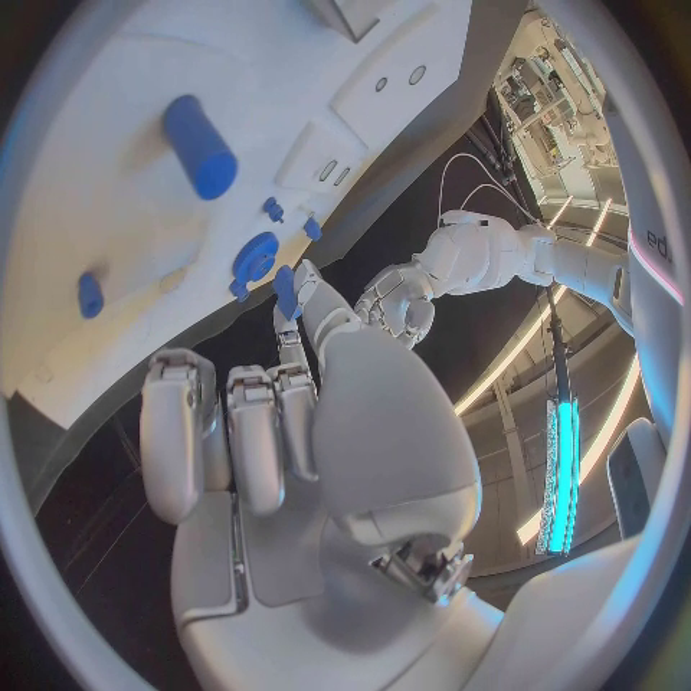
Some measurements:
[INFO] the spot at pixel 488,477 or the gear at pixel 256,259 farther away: The spot at pixel 488,477.
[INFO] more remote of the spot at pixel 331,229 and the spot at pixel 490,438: The spot at pixel 490,438.
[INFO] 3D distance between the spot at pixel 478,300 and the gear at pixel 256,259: 119.1 cm.
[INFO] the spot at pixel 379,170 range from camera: 28.1 cm.
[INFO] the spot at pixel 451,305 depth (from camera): 97.8 cm.
